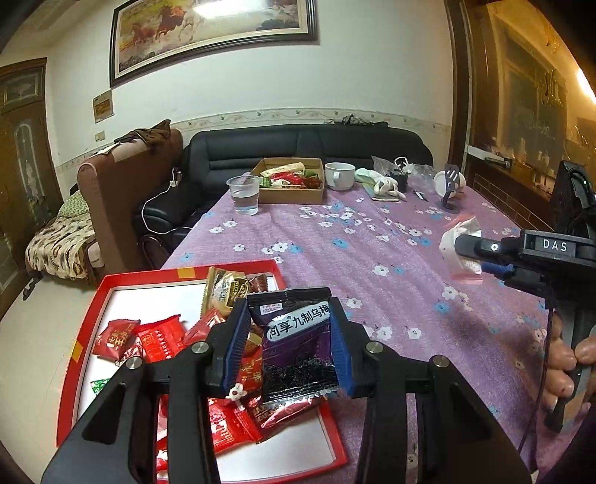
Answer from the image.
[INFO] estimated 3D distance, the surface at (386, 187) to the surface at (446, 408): 59.5 centimetres
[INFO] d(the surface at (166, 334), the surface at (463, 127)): 202.7 centimetres
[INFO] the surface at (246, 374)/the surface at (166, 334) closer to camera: The surface at (246, 374)
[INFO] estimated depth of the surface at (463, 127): 118.7 centimetres
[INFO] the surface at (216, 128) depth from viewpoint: 163.5 centimetres
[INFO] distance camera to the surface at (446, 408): 4.2 centimetres
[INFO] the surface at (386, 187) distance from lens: 55.8 centimetres
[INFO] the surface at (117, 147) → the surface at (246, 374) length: 138.1 centimetres
